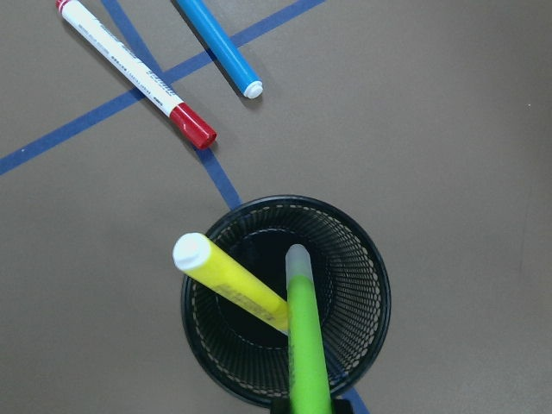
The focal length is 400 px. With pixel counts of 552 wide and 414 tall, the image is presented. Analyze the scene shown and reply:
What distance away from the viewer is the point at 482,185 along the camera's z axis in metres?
0.285

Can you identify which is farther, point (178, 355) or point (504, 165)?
point (504, 165)

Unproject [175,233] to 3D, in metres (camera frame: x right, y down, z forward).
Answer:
(-0.067, 0.019, 0.266)

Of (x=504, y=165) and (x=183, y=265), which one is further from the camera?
(x=504, y=165)

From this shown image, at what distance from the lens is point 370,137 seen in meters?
0.285

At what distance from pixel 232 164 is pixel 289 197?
0.358ft

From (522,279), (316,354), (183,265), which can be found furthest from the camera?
(522,279)

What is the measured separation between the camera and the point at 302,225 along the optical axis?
0.234 m

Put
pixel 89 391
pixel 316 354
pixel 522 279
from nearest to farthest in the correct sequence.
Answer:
pixel 316 354
pixel 89 391
pixel 522 279

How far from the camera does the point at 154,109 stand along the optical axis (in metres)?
0.278

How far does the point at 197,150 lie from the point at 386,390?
0.204 m

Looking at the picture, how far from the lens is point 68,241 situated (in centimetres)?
26.0

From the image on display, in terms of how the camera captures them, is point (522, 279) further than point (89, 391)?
Yes

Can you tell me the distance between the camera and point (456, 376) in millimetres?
264

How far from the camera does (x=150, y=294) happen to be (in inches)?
10.19

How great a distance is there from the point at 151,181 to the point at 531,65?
296mm

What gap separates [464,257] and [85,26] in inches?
11.96

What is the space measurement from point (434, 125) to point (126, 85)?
0.728 feet

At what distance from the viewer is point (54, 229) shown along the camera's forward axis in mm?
261

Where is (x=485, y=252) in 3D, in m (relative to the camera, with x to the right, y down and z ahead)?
(0.146, 0.033, 0.278)

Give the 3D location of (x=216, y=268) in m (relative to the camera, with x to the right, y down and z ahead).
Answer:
(-0.019, 0.020, 0.127)

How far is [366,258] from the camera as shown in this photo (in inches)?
7.17

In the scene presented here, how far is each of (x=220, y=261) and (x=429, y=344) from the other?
0.650 feet
